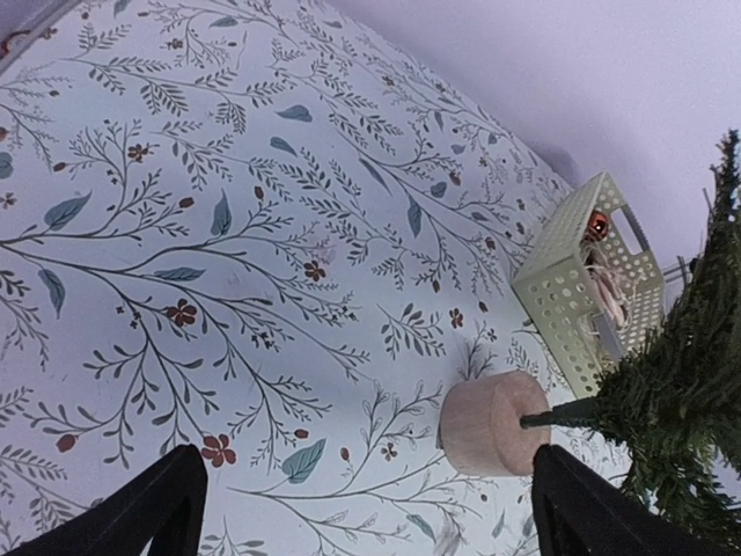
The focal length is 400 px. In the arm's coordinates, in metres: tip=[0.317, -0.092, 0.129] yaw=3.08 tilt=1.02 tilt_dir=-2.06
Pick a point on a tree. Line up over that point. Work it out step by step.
Tree: pixel (667, 402)
Spot straight below the gripper: (237, 454)
Error right in the picture ≈ 0.123 m
Error up in the picture ≈ 0.011 m
Picture right, in the arm's axes = (cos(yaw), sin(yaw)) = (cos(3.08), sin(3.08)) = (-0.998, 0.062)
Picture up, in the arm's axes = (-sin(yaw), cos(yaw)) = (-0.062, -0.998)
Move = error right × picture right + error up × picture up = 0.123 × (-0.998, 0.062) + 0.011 × (-0.062, -0.998) = (-0.123, -0.003) m
New position = tip + move = (0.317, -0.092) + (-0.123, -0.003) = (0.194, -0.095) m
Length of the move = √((-0.123)² + (-0.003)²) = 0.123 m
Lined up before moving (within 0.02 m)? 0.123 ≥ 0.02, so no
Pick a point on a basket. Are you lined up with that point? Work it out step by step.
Basket: pixel (554, 286)
Spot straight below the gripper: (237, 454)
Error right in the picture ≈ 0.265 m
Error up in the picture ≈ 0.143 m
Picture right, in the arm's axes = (cos(yaw), sin(yaw)) = (cos(3.08), sin(3.08)) = (-0.998, 0.062)
Picture up, in the arm's axes = (-sin(yaw), cos(yaw)) = (-0.062, -0.998)
Move = error right × picture right + error up × picture up = 0.265 × (-0.998, 0.062) + 0.143 × (-0.062, -0.998) = (-0.273, -0.126) m
New position = tip + move = (0.317, -0.092) + (-0.273, -0.126) = (0.044, -0.218) m
Length of the move = √((-0.273)² + (-0.126)²) = 0.301 m
Lined up (within 0.02 m)? 0.301 ≥ 0.02, so no
